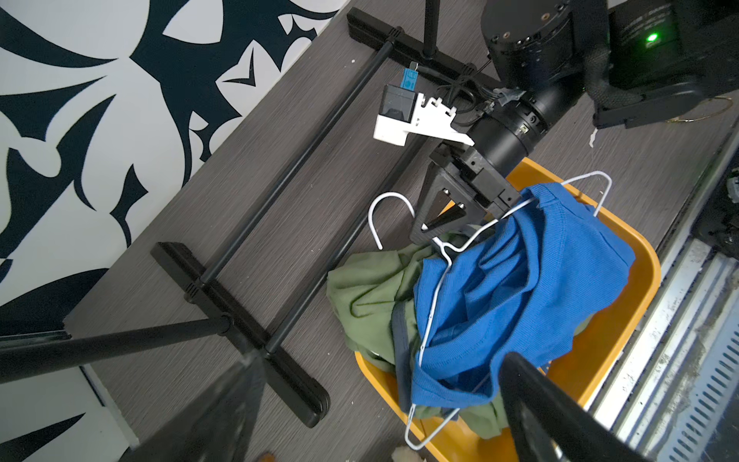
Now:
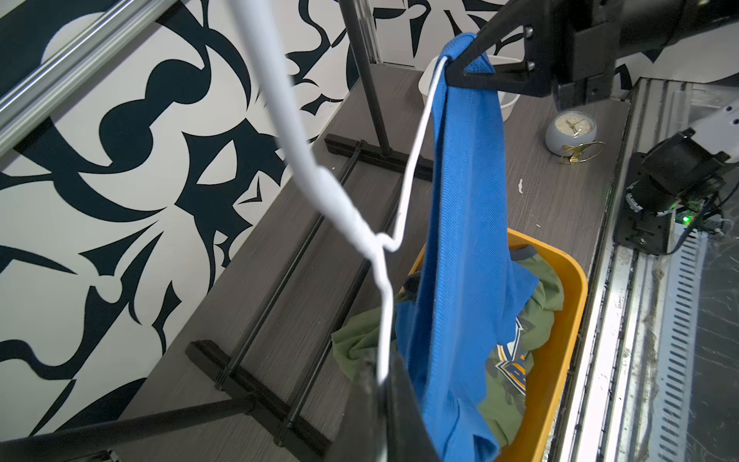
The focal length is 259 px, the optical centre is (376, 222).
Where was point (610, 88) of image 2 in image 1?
moved
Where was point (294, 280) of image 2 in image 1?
[287, 195]
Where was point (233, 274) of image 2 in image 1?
[214, 172]
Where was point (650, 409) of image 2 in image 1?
[672, 421]
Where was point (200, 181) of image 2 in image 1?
[168, 32]
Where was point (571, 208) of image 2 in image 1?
[650, 179]
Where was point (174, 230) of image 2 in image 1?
[132, 95]
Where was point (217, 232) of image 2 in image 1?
[194, 114]
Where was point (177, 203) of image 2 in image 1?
[133, 57]
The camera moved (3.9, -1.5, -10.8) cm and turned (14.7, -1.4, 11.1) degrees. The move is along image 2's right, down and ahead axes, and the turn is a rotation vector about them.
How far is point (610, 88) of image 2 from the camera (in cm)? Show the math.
In image 1: it moved, so can't triangulate
Depth by eye ~ 16.4 cm
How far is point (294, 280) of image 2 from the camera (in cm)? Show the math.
In image 1: (287, 195)
Lens distortion: small
Without the rotation = (287, 195) rotated by (-14.7, 1.4, -11.1) degrees = (296, 279)
Disparity in x = 296 - 294 = 2 px, too small to triangulate
Depth by eye ~ 57.7 cm
